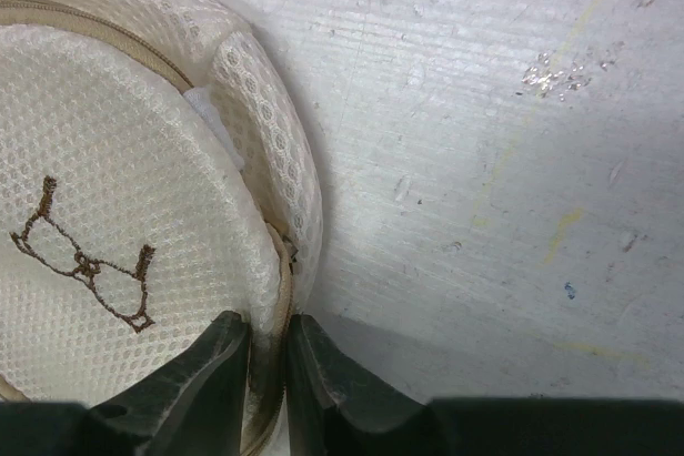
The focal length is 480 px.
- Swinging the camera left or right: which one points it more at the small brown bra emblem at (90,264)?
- left
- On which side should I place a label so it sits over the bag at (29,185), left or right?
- left
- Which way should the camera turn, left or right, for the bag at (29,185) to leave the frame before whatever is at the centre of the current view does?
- right
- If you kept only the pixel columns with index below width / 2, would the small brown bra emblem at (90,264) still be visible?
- yes
